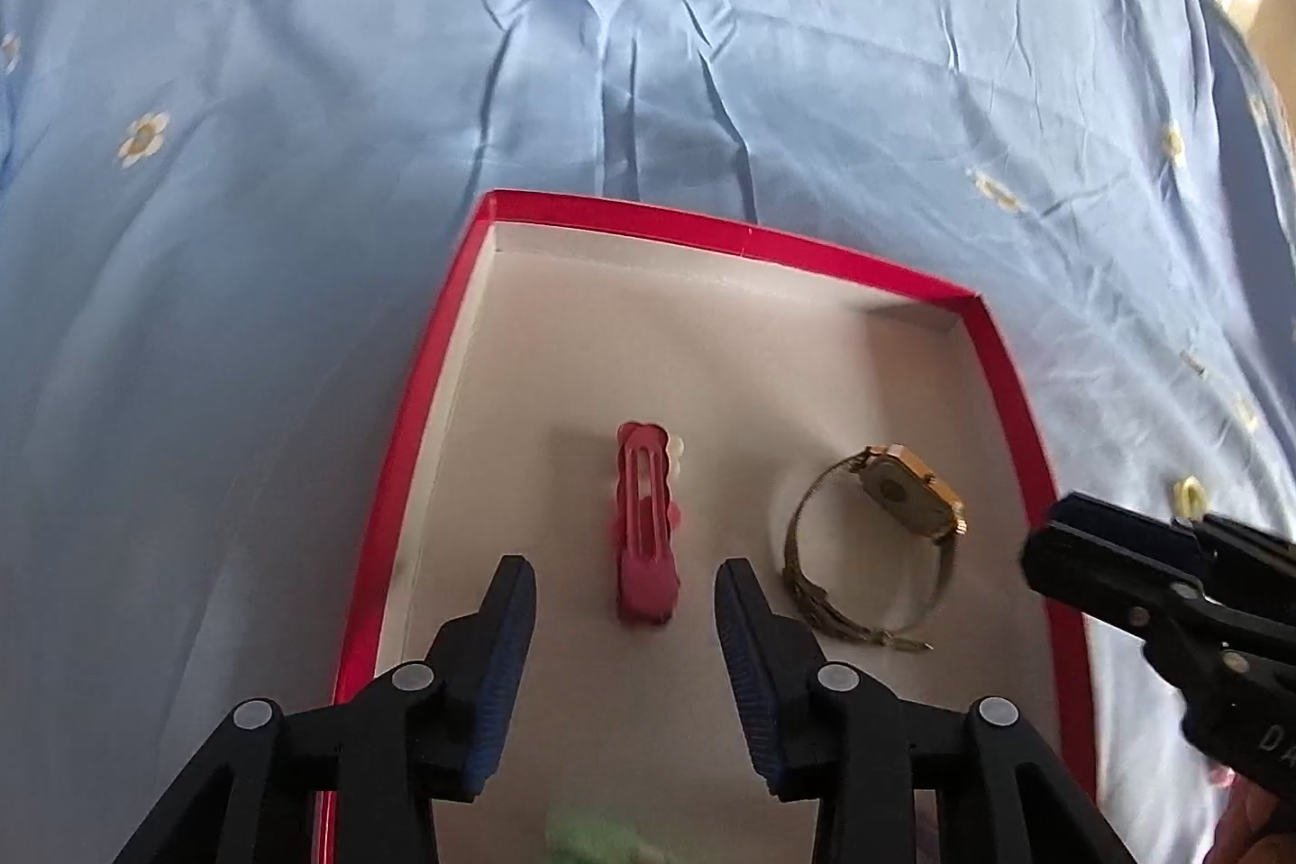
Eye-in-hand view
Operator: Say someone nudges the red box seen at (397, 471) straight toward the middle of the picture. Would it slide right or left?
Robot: Right
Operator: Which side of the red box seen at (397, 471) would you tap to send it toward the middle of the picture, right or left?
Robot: Left
